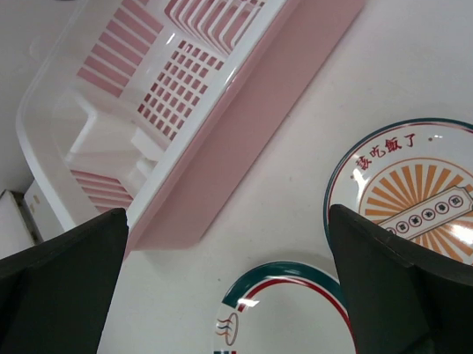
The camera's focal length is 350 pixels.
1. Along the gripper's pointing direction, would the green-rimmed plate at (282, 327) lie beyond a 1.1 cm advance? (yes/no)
Yes
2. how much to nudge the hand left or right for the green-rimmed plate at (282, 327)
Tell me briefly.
That's 5.0 cm to the right.
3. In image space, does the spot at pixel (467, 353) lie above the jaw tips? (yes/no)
No.
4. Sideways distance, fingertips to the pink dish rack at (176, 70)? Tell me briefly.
Close to 9.1 cm to the left.
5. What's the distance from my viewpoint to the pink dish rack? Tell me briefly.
Somewhere near 54.0 cm.
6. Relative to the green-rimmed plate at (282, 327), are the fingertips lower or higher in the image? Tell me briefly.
The fingertips are higher in the image.
